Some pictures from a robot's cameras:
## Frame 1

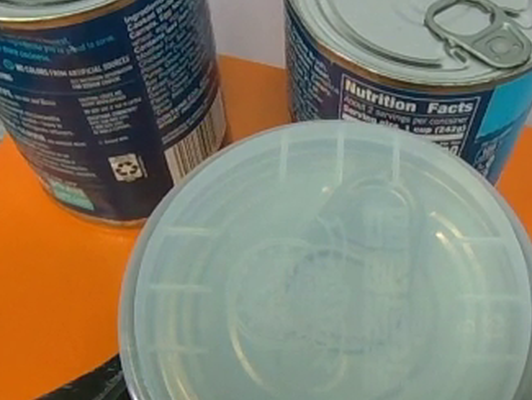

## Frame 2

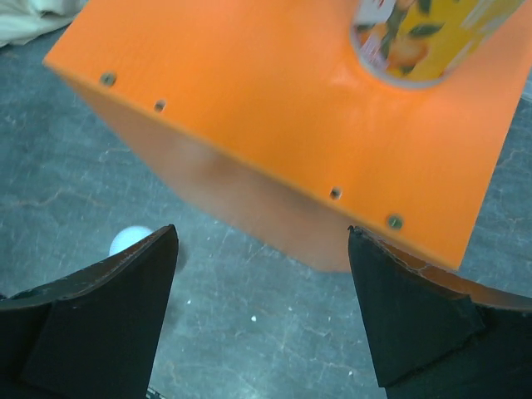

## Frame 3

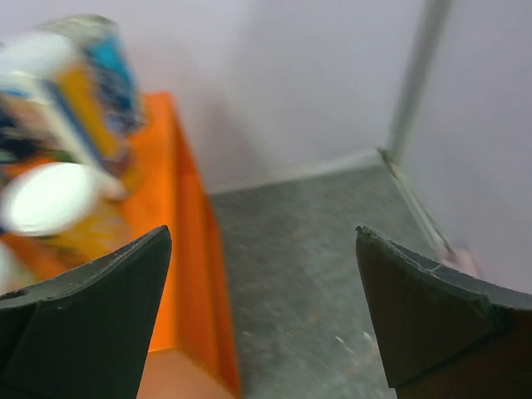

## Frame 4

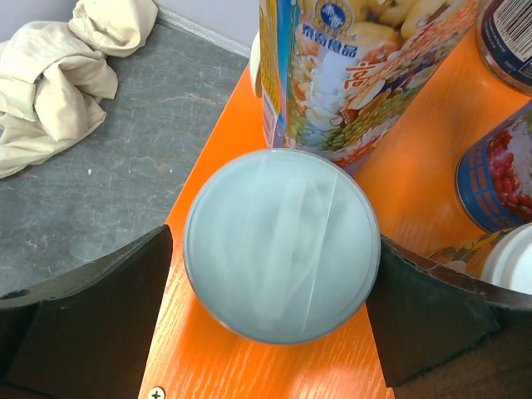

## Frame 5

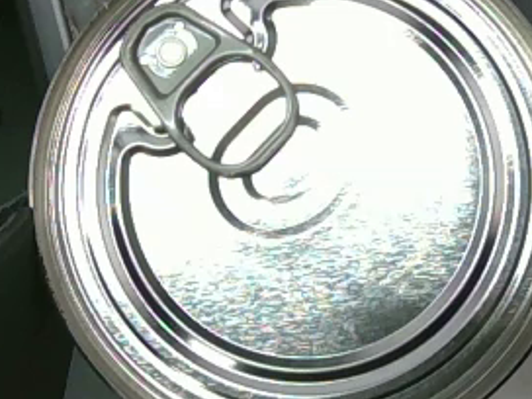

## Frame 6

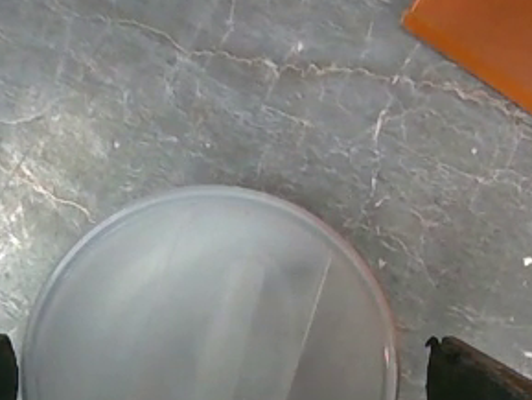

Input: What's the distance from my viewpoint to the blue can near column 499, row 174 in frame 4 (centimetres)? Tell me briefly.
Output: Maybe 15.4 cm.
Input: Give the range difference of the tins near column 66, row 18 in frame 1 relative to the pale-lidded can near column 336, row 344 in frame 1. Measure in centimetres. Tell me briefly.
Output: 9.1 cm behind.
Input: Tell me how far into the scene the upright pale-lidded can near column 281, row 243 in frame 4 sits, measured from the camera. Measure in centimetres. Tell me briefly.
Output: Looks like 11.0 cm.
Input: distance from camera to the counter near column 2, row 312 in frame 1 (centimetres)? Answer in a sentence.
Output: The depth is 25.5 cm.
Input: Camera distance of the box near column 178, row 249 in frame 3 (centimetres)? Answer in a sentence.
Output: The camera is 28.6 cm from the box near column 178, row 249 in frame 3.
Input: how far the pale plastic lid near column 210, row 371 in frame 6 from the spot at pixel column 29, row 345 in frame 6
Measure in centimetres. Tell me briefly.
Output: Somewhere around 3.3 cm.
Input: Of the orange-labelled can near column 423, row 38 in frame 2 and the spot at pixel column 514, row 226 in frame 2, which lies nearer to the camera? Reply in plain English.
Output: Should be the orange-labelled can near column 423, row 38 in frame 2.
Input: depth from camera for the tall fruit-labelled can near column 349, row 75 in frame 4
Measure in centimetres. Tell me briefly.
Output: 8.8 cm or so.
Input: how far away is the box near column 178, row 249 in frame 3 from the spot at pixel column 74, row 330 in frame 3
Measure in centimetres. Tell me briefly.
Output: Roughly 21.4 cm in a straight line.
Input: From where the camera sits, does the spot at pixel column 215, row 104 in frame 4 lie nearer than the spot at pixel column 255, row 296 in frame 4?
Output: no
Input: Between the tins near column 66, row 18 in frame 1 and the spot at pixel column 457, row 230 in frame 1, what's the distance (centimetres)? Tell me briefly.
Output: Best guess: 12.9 cm.
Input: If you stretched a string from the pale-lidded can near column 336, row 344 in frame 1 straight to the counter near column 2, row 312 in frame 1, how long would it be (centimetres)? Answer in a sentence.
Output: The distance is about 19.8 cm.
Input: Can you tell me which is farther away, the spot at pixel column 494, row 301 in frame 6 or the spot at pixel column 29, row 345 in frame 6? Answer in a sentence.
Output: That would be the spot at pixel column 494, row 301 in frame 6.
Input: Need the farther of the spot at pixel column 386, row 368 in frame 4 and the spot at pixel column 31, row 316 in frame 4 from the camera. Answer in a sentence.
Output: The spot at pixel column 386, row 368 in frame 4 is farther.
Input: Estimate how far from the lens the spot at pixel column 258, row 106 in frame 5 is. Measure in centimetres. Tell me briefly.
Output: 11.8 cm from the camera.
